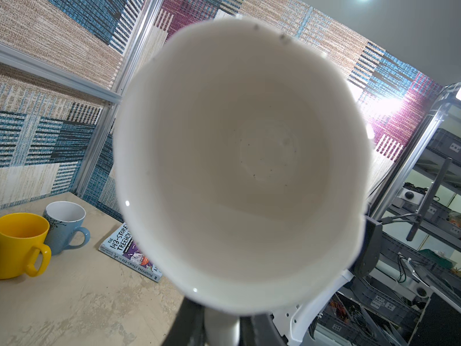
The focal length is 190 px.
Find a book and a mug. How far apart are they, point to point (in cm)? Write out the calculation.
Book: pixel (119, 245), depth ≈ 58.7 cm
Mug: pixel (21, 222), depth ≈ 42.0 cm
Difference across the image ≈ 16.3 cm
Depth difference = 58.7 - 42.0 = 16.7 cm
Total distance = sqrt(difference across the image^2 + depth difference^2) = sqrt(16.3^2 + 16.7^2) = 23.3 cm
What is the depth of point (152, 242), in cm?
6.7
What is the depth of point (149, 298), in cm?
51.6
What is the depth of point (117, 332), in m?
0.410
